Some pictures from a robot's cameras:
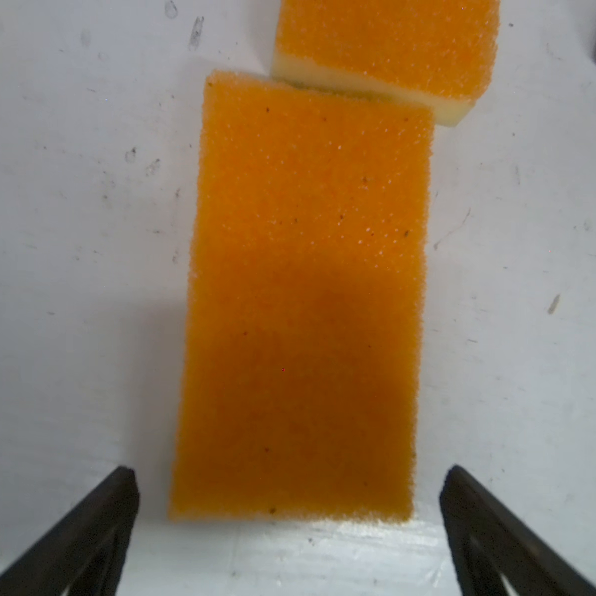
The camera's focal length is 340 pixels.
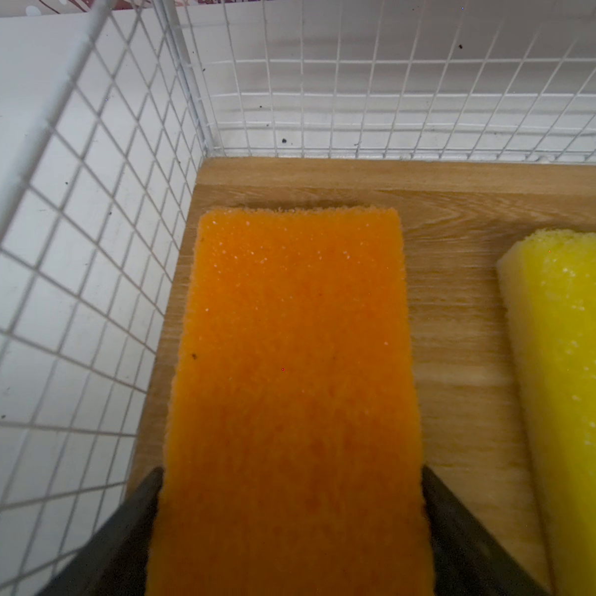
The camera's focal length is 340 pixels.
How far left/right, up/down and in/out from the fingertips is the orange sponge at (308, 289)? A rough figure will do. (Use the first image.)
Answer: Travel 1 cm to the right, 4 cm up and 3 cm forward.
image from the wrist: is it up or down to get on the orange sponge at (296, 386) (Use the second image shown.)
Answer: Should be up.
